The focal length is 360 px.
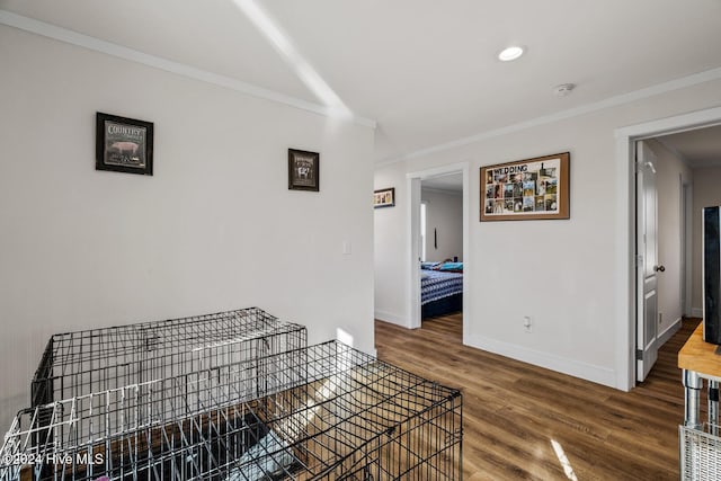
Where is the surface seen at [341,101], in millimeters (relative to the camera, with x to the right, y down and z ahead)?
(-151, -1122, 2893)

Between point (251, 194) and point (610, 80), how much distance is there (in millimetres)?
2646

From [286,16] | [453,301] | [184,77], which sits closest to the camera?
[286,16]

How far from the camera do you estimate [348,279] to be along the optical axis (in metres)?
3.16

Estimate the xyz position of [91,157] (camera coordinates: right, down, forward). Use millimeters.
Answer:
(-1507, -468, 2004)

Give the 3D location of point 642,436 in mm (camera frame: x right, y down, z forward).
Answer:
(1682, 1168, 2129)

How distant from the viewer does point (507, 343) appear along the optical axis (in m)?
3.55

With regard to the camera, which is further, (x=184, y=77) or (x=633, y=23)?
(x=184, y=77)

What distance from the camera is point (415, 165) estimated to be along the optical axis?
4.48 metres

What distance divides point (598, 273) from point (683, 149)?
263 centimetres

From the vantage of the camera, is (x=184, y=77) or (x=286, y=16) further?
(x=184, y=77)

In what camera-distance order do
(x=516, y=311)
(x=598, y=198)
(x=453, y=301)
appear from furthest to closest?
(x=453, y=301)
(x=516, y=311)
(x=598, y=198)

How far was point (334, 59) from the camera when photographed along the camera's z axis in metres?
2.21

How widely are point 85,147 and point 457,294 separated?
16.1 feet

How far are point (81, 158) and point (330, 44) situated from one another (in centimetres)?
153

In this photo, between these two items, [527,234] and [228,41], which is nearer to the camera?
[228,41]

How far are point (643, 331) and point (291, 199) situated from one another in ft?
9.91

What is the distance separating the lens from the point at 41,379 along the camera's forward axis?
4.58 ft

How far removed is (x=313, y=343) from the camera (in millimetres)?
2896

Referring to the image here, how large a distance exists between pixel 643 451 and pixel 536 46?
7.73ft

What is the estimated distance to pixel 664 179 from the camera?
389cm

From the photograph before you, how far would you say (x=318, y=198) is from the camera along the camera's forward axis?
9.73 feet

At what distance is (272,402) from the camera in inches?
79.7
